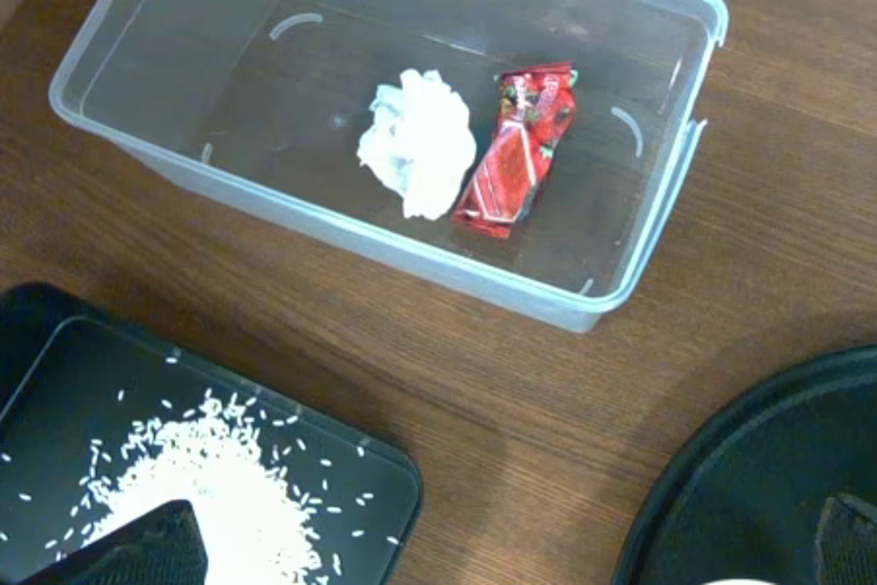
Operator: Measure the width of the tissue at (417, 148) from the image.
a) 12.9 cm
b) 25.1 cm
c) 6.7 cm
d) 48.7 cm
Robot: c)
